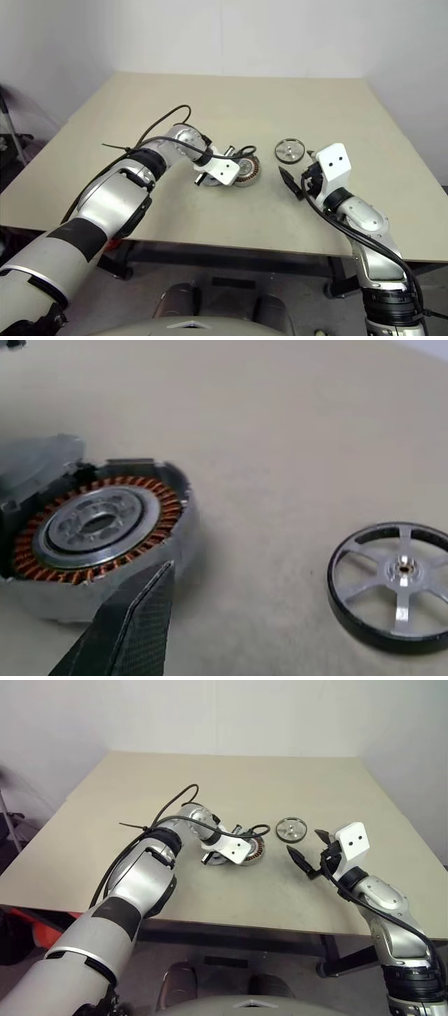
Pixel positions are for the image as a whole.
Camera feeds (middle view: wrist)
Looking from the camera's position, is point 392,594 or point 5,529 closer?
point 5,529

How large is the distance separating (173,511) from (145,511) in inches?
0.48

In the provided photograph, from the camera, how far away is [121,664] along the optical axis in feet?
0.232

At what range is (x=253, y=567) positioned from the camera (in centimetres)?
25.0

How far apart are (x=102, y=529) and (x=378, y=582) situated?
13.9cm

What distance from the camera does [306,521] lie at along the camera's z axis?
0.289 meters

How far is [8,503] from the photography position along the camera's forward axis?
19.4cm

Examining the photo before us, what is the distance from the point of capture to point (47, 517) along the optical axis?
0.667 ft

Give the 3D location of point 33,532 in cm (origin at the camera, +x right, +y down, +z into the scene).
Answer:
(-8.2, 1.1, 19.8)

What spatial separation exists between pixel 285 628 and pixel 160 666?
140mm

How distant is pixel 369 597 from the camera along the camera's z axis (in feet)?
0.756

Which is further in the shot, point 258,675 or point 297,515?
point 297,515

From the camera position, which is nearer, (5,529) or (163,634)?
(163,634)

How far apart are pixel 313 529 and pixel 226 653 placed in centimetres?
11.0

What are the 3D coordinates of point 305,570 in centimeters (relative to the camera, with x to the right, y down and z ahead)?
(4.8, 3.6, 25.3)

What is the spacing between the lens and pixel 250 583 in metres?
0.241

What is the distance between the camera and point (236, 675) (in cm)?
19.8
